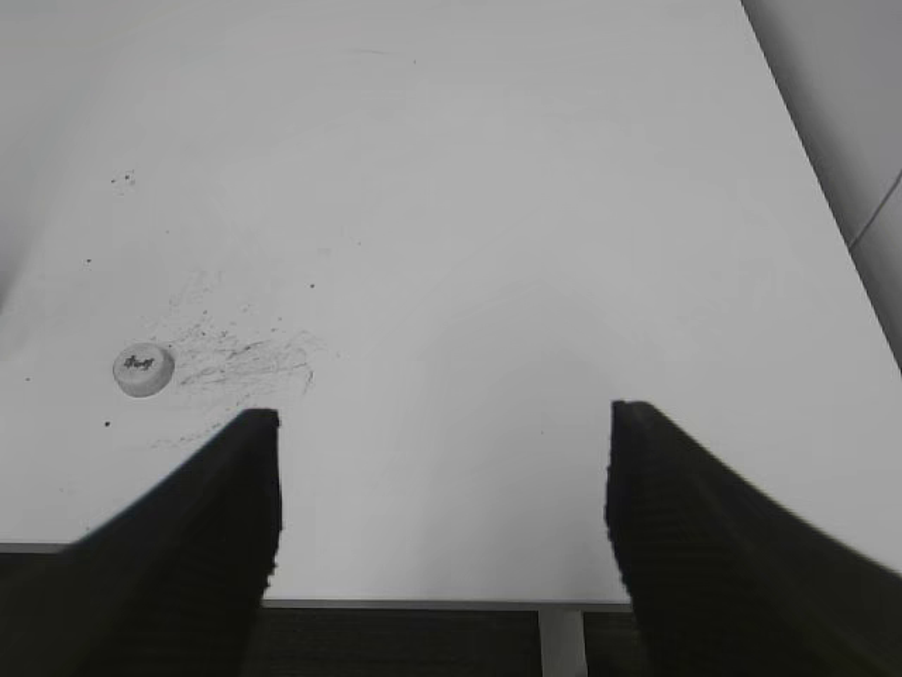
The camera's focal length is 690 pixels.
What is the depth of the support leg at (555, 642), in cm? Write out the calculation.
Real size ≈ 5.9 cm
Edge pixels: (540, 644), (583, 641)
Size in pixels = √((583 - 540)² + (644 - 641)²) = 43 px
Distance = focal length · real size / size in pixels = 690 · 5.9 / 43 = 94.7 cm
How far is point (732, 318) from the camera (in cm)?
42.5
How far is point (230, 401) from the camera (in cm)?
39.2
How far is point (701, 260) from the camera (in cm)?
45.3
